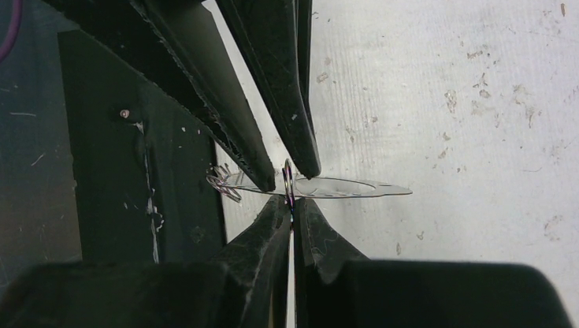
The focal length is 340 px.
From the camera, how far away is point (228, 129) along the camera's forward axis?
10.5 cm

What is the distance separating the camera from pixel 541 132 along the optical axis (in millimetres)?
312

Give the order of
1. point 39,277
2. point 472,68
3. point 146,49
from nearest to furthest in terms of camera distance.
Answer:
point 39,277
point 146,49
point 472,68

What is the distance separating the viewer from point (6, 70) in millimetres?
334

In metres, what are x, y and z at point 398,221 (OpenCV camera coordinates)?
(0.101, 0.053, 0.315)

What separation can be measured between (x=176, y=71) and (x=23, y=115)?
332 millimetres

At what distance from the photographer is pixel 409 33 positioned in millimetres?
320

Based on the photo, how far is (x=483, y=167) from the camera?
31.3cm

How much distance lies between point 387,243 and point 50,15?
1.282 feet

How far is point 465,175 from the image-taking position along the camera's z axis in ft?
1.030

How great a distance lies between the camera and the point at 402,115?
0.318 meters

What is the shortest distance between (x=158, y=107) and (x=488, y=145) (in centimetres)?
31.3

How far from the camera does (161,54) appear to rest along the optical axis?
0.286 feet

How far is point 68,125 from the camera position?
0.329 meters

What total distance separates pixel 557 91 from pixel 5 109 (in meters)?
0.529

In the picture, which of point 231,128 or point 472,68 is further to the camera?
point 472,68

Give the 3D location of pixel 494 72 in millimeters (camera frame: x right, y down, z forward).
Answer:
(194, -87, 315)

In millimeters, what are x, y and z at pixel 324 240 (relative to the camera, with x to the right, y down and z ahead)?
(10, 21, 93)

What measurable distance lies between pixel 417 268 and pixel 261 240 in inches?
2.48

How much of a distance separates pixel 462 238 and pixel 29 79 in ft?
1.442

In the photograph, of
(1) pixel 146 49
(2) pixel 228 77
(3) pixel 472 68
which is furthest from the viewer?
(3) pixel 472 68

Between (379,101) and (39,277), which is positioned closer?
(39,277)

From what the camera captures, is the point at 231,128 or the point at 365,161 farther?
the point at 365,161
